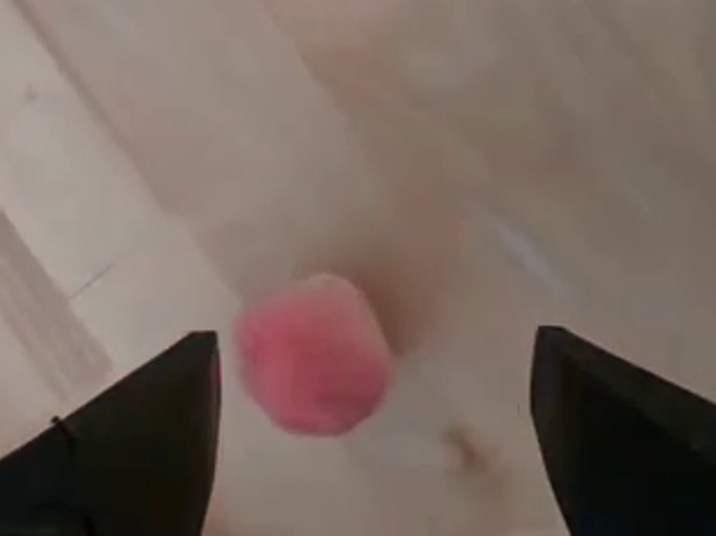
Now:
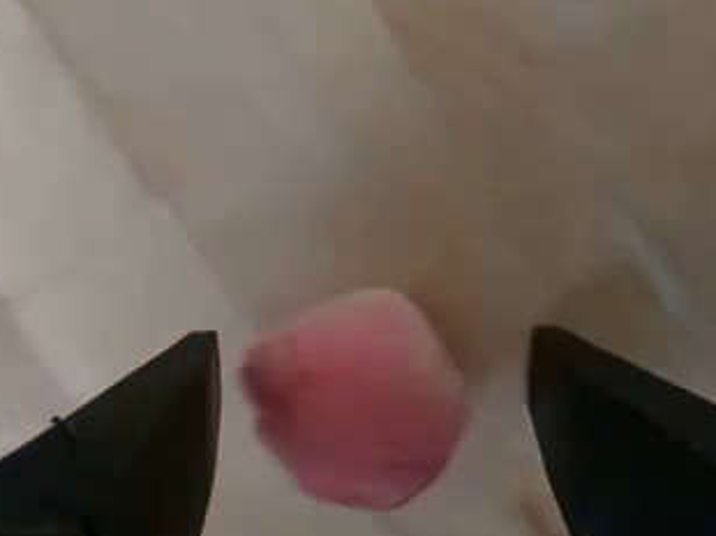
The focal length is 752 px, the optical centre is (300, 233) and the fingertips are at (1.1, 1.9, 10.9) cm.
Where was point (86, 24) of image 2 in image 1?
[110, 86]
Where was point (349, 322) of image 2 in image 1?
[307, 298]
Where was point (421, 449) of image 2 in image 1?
[361, 390]
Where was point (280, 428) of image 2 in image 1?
[259, 377]
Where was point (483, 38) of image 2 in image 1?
[387, 90]
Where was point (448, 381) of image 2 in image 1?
[378, 339]
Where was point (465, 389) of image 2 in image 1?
[391, 344]
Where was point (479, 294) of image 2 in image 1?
[398, 273]
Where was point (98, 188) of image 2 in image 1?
[126, 206]
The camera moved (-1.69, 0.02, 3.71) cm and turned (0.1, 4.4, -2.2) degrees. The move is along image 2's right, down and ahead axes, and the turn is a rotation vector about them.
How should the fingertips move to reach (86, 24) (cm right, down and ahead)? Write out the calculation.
In image 1: (110, 86)
Lens distortion: small
With the camera's turn undone = (110, 86) rotated by (-0.1, -4.4, 2.2) degrees = (53, 76)
Shift in y = 76 - 24 = 52 px
Pixels from centre = 76 - 233 = -157 px
Depth = (focal length · move down - pixels from centre · move ahead) / shift = (752 · 0.02 - (-157) · 3.71) / 52 = (15.04 - (-582.47)) / 52 = 597.51 / 52 = 11.5 cm
Right of the camera = (x - centre x) · depth / focal length = (86 - 300) · 11.5 / 752 = -3.3 cm
Down from the camera = (y - centre y) · depth / focal length = (24 - 233) · 11.5 / 752 = -3.2 cm
Offset = (right, down, depth) - fingertips = (-3.3, -3.2, 11.5) - (1.1, 1.9, 10.9) = (-4.4, -5.1, 0.6) cm
Between the fingers? no
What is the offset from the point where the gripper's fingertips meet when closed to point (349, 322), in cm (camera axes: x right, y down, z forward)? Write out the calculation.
In image 1: (307, 298)
Lens distortion: small
With the camera's turn undone = (307, 298) rotated by (-0.1, -4.4, 2.2) degrees = (247, 299)
Shift in x = 247 - 349 = -102 px
Pixels from centre = 247 - 300 = -53 px
Depth = (focal length · move right - pixels from centre · move ahead) / shift = (752 · (-1.69) - (-53) · 3.71) / (-102) = (-1270.88 - (-196.63)) / (-102) = -1074.25 / (-102) = 10.5 cm
Right of the camera = (x - centre x) · depth / focal length = (349 - 300) · 10.5 / 752 = 0.7 cm
Down from the camera = (y - centre y) · depth / focal length = (322 - 233) · 10.5 / 752 = 1.2 cm
Offset = (right, down, depth) - fingertips = (0.7, 1.2, 10.5) - (1.1, 1.9, 10.9) = (-0.4, -0.7, -0.4) cm
Between the fingers? yes
